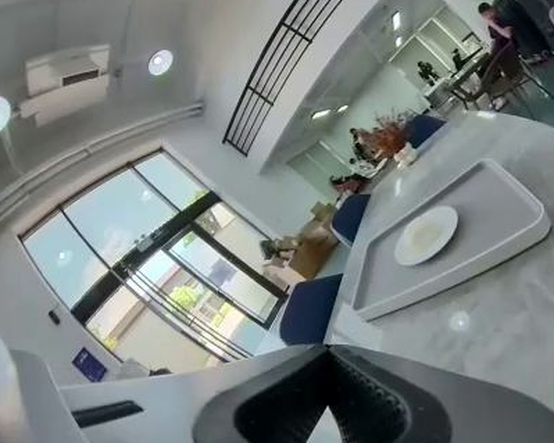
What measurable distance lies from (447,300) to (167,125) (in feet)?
19.25

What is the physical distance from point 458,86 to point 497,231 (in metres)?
2.71

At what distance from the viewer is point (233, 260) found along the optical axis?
13.210 feet

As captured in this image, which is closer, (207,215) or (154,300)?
(154,300)

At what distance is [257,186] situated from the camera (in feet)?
16.17

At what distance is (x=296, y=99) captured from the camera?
3.97 meters

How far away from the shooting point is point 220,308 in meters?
3.46

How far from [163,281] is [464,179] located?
3.92 metres

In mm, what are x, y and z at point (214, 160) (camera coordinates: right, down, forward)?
(-1448, -1392, 4832)

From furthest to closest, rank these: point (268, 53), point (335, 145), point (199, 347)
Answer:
point (335, 145)
point (268, 53)
point (199, 347)

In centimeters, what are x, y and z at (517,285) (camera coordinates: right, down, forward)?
(27.7, 7.1, 13.7)

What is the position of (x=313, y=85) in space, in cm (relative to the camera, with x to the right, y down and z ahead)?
(58.2, -263.6, 367.5)

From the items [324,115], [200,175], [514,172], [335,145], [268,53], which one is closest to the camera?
[514,172]

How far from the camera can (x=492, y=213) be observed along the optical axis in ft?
0.75

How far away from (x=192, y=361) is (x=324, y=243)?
300.2 centimetres

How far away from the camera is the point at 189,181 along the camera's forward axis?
181.46 inches

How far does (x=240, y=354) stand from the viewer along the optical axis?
3153mm

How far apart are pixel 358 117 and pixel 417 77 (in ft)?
6.58

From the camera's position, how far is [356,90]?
522.1 cm

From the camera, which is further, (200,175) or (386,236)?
(200,175)

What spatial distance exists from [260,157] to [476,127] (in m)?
5.01

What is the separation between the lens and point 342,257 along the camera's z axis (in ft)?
10.13

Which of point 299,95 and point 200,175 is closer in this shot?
point 299,95
